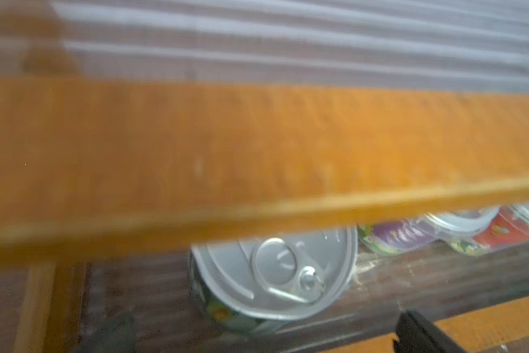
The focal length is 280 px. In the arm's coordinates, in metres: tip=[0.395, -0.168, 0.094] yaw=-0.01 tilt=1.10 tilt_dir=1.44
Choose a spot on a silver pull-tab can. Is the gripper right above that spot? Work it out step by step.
Silver pull-tab can: pixel (275, 276)
Spot straight below the gripper: (263, 326)
Gap right in the picture ≈ 0.005 m
Gap up in the picture ≈ 0.017 m
Picture right, in the arm's axes = (cos(yaw), sin(yaw)) = (cos(-0.01), sin(-0.01)) = (1.000, -0.010)
Picture up, in the arm's axes = (-sin(yaw), cos(yaw)) = (0.010, 1.000)
Move = gap right × picture right + gap up × picture up = 0.005 × (1.000, -0.010) + 0.017 × (0.010, 1.000) = (0.005, 0.017) m
New position = tip + move = (0.395, -0.168) + (0.005, 0.017) = (0.400, -0.151) m
Distance to move = √(0.005² + 0.017²) = 0.018 m
Lined up (within 0.02 m)? 0.018 < 0.02, so yes
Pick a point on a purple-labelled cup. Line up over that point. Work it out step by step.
Purple-labelled cup: pixel (397, 234)
Spot straight below the gripper: (263, 326)
Gap right in the picture ≈ 0.088 m
Gap up in the picture ≈ 0.052 m
Picture right, in the arm's axes = (cos(yaw), sin(yaw)) = (cos(-0.01), sin(-0.01)) = (1.000, -0.010)
Picture up, in the arm's axes = (-sin(yaw), cos(yaw)) = (0.010, 1.000)
Move = gap right × picture right + gap up × picture up = 0.088 × (1.000, -0.010) + 0.052 × (0.010, 1.000) = (0.089, 0.051) m
New position = tip + move = (0.395, -0.168) + (0.089, 0.051) = (0.484, -0.117) m
Distance to move = √(0.089² + 0.051²) = 0.103 m
Lined up before moving (within 0.02 m)? 0.103 ≥ 0.02, so no
